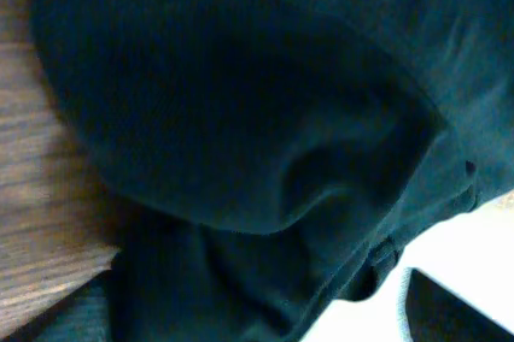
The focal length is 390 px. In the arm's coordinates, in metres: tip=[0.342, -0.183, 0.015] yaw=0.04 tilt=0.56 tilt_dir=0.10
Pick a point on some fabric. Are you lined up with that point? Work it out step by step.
Fabric: at (321, 86)
Where the gripper would land: (248, 278)
Offset right in the picture: about 0.025 m
Offset up in the picture: about 0.045 m
Picture right, in the arm's axes = (cos(yaw), sin(yaw)) = (cos(0.04), sin(0.04)) = (0.999, 0.040)
Picture up, in the arm's axes = (-sin(yaw), cos(yaw)) = (-0.040, 0.999)
Move = offset right * picture right + offset up * picture up = 0.025 * (0.999, 0.040) + 0.045 * (-0.040, 0.999) = (0.023, 0.046) m
Goal = tip + move = (0.342, -0.183) + (0.023, 0.046) = (0.365, -0.137) m
Length of the move = sqrt(0.023^2 + 0.046^2) = 0.051 m
Lined up (within 0.02 m)? 0.051 >= 0.02, so no
